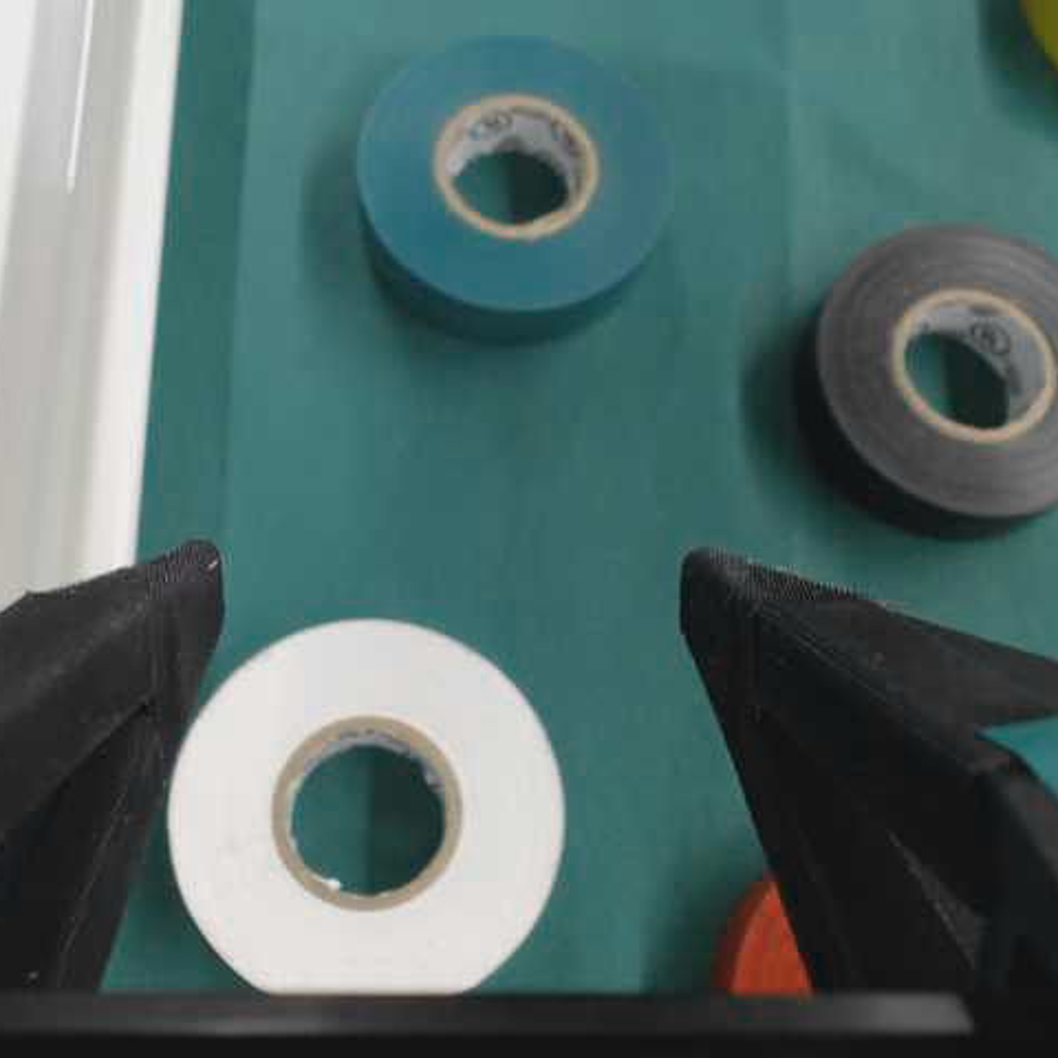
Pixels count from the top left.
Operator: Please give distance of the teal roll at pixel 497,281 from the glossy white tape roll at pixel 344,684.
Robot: Around 9.6cm
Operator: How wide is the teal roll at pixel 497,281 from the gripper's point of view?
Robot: Around 7.1cm
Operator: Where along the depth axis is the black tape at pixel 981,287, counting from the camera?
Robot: Around 31.5cm
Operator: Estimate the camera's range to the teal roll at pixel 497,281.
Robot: Around 30.8cm
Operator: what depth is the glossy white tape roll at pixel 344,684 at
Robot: Around 27.5cm
